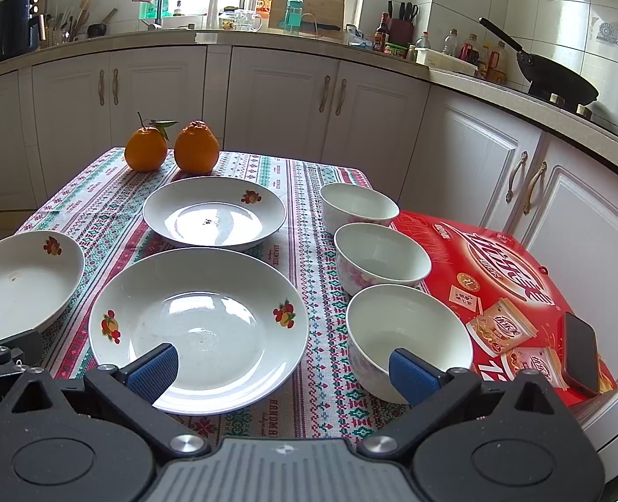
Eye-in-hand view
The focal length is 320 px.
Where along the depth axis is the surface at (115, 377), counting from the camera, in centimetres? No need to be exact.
9 cm
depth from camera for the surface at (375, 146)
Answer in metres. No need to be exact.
1.25 m
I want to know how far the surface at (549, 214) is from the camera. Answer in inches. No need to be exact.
24 in
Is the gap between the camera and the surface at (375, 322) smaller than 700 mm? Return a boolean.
true
